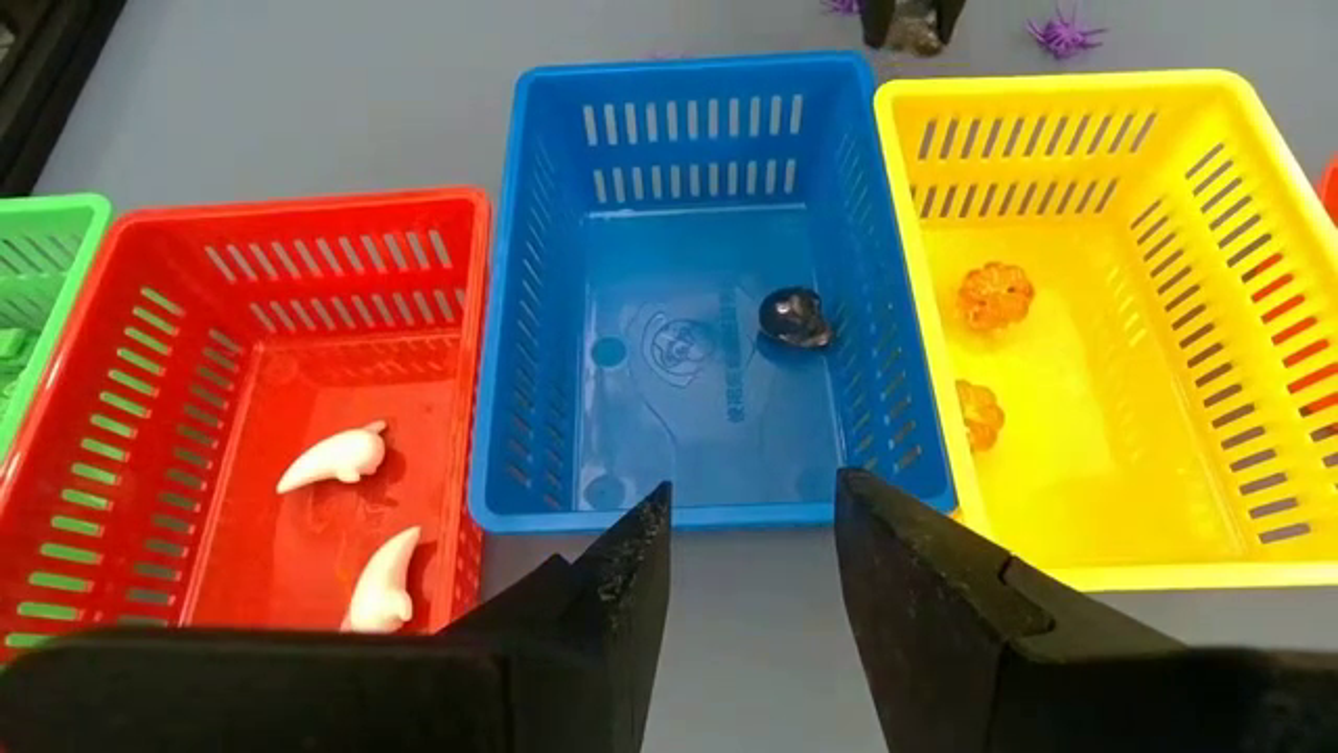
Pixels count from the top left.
Question: Let me check the distance from the blue basket near (695, 195) to the red basket near (277, 316).
A. 3.8 in B. 6.0 in
Answer: B

Question: how wide the blue basket near (695, 195) is?
A. 4.3 in B. 7.3 in
Answer: A

Question: How far does the yellow basket near (1109, 178) lie from the point of view of this shot?
A. 41.1 in B. 19.4 in C. 9.1 in D. 4.3 in
Answer: C

